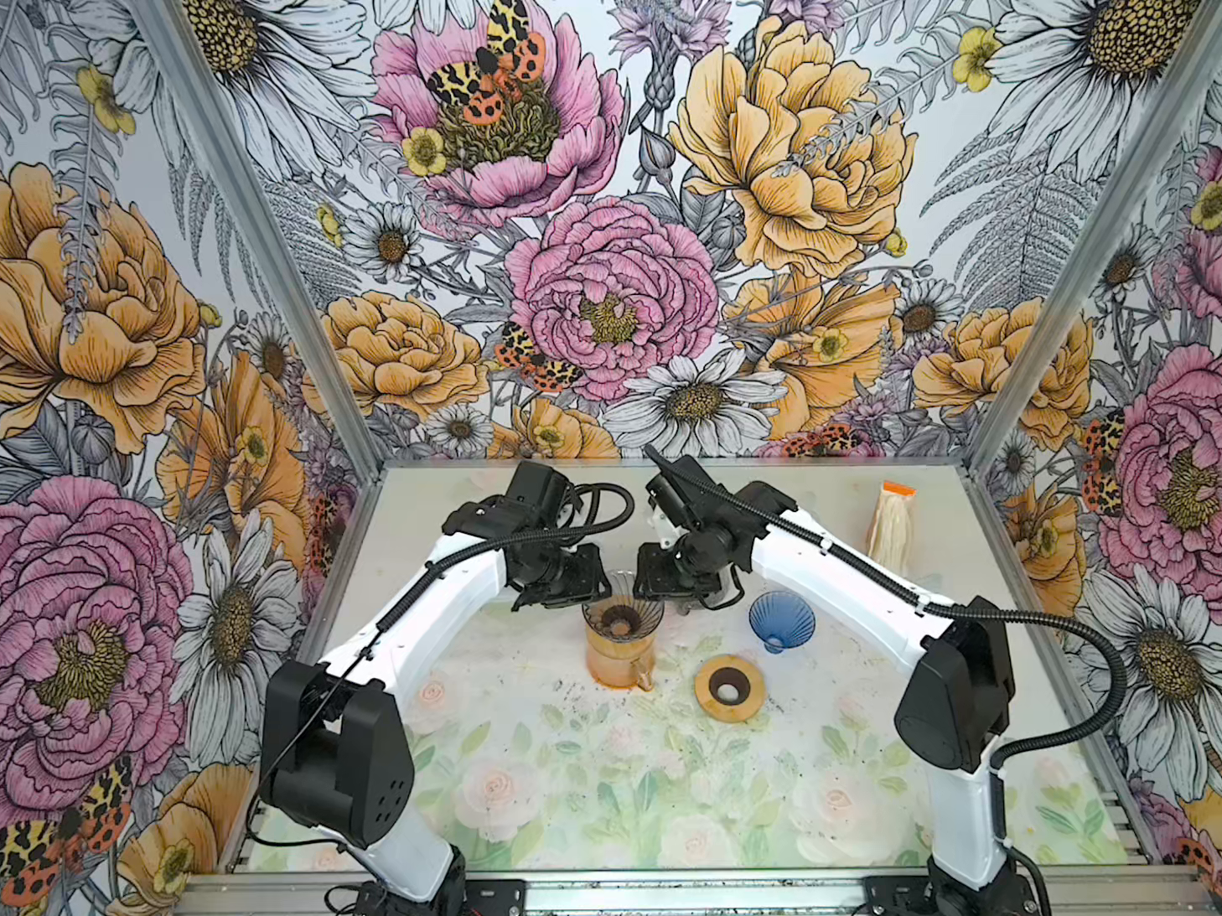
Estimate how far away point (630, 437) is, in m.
1.240
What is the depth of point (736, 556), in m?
0.635
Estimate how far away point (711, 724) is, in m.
0.906
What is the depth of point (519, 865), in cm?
79.2
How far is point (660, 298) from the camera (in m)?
1.016
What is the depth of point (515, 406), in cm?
118.2
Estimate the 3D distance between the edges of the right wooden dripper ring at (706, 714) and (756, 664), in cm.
11.4
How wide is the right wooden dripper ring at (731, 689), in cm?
9.8
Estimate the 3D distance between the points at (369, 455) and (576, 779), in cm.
75.4
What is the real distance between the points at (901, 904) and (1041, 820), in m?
0.233
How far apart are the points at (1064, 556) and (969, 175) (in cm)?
60.8
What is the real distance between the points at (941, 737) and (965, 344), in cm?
79.4
